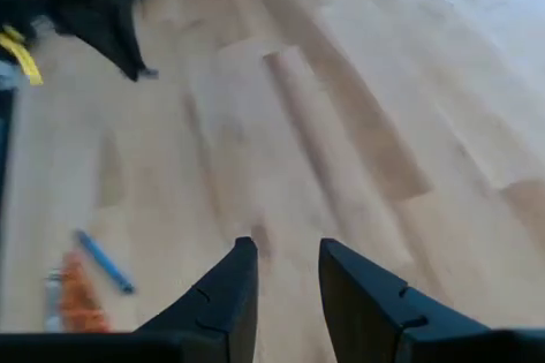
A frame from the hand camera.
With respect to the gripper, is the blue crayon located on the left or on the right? Left
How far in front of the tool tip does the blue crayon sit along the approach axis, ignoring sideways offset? Approx. 21.7 cm
